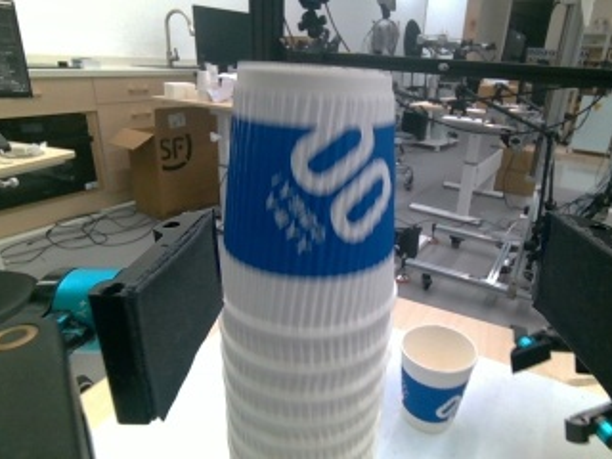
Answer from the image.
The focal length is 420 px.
Question: how wide is the cup @ (440, 354), more than 100 mm? Reply YES or NO.
Answer: NO

Question: The cup @ (440, 354): how long? [millimetres] A rough figure will do.
Answer: 110 mm

Question: How far is the cup @ (440, 354) from where the picture was taken? [millimetres] A rough figure will do.
Answer: 458 mm

